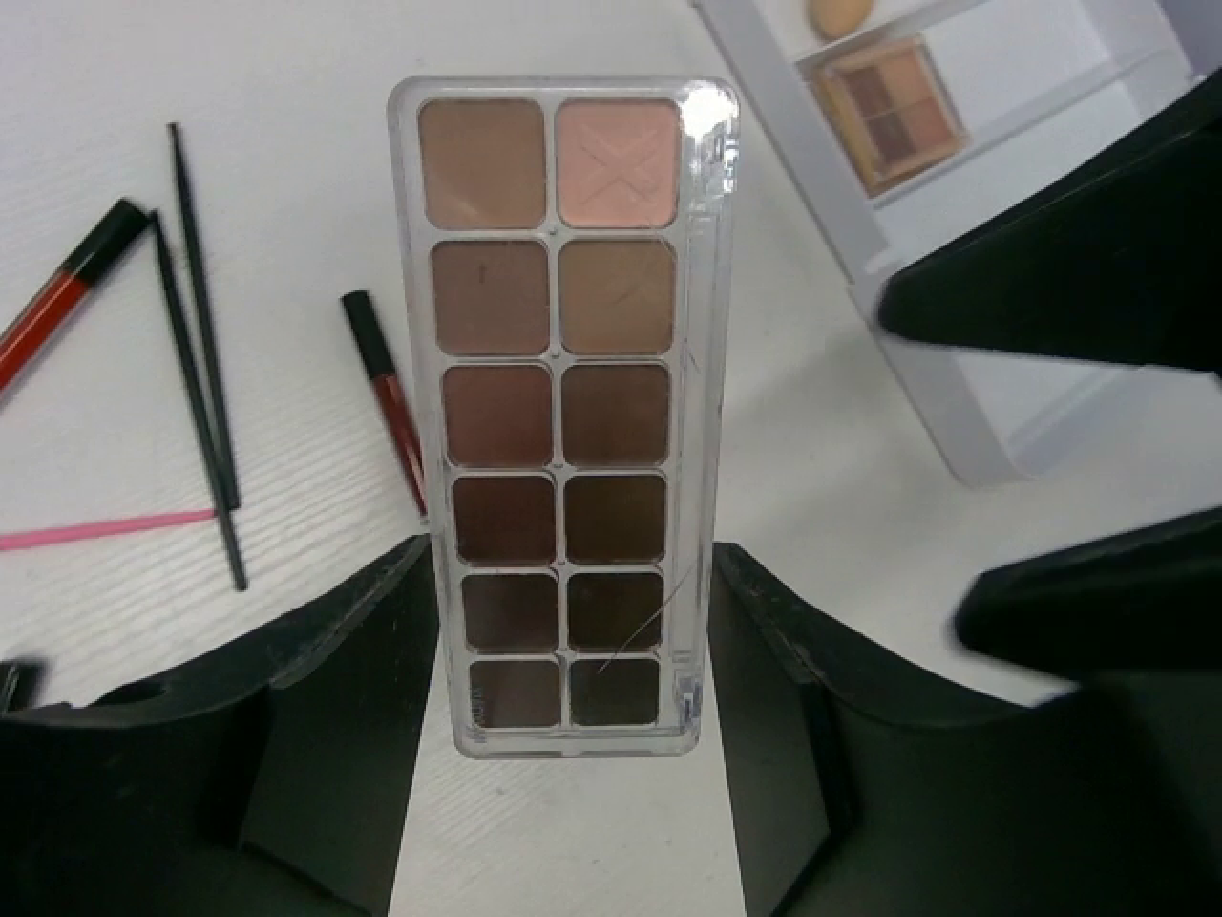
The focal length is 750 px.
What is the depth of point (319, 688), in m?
0.085
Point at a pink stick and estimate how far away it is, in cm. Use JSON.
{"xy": [121, 526], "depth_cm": 29.0}
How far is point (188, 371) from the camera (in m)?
0.301
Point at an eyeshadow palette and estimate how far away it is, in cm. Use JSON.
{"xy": [566, 201], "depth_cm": 11.3}
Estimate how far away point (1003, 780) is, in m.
0.045
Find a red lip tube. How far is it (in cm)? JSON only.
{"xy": [125, 220], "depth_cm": 29.3}
